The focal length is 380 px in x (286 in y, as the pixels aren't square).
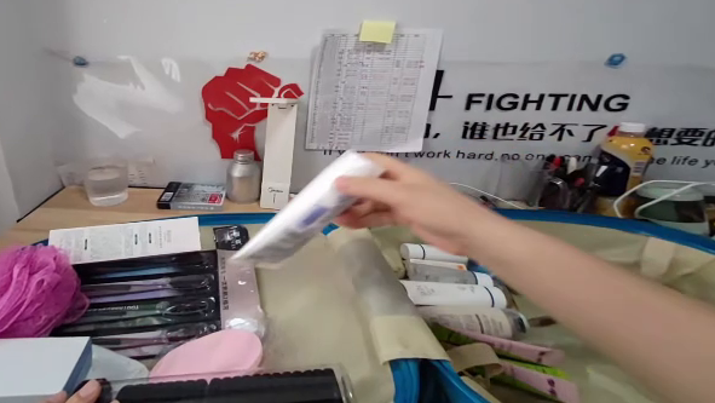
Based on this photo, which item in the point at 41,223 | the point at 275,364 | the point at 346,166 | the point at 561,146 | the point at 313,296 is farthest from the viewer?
the point at 561,146

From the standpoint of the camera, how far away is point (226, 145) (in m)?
0.734

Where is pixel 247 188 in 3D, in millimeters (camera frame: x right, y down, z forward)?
(-215, -28, 766)

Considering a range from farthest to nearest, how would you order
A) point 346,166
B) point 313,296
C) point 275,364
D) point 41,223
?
point 41,223
point 313,296
point 275,364
point 346,166

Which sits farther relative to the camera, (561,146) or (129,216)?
(561,146)

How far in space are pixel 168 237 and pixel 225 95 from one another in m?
0.382

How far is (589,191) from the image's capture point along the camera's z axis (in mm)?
879

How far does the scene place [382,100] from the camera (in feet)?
2.387

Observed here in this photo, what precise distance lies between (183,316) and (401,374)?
223 millimetres

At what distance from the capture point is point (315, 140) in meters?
0.765

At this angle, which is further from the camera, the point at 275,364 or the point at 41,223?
the point at 41,223

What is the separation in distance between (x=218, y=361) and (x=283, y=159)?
45.8 centimetres

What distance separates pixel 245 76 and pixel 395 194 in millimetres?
500

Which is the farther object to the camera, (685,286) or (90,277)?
(685,286)

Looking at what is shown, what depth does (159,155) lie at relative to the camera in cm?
75.5

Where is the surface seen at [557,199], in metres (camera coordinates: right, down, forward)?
(0.343, -0.022, 0.853)

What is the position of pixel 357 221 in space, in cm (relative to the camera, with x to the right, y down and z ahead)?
(-0.3, 2.1, 36.7)

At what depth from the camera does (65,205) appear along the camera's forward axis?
2.236ft

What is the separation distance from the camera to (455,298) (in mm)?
513

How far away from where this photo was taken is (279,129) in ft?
2.301

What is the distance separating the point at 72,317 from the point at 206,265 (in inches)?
6.08

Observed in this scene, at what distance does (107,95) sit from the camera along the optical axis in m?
0.654

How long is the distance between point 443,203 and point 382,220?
84mm
